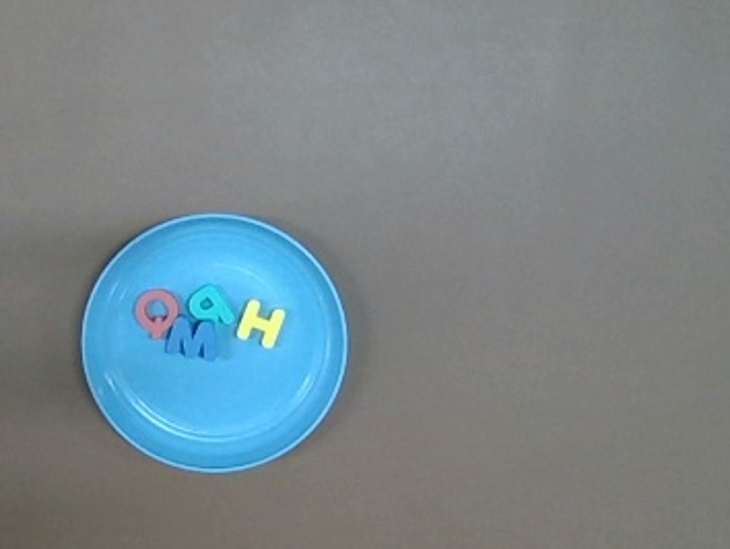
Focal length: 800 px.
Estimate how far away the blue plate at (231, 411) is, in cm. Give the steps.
Actual size: about 19.7 cm
Edges: (83, 343), (347, 343)
Size in pixels = 347 - 83 = 264 px
Depth = focal length * actual size / size in pixels = 800 * 19.7 / 264 = 59.7 cm
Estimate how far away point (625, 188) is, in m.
0.600
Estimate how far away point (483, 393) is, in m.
0.628
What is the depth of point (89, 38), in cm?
57.5
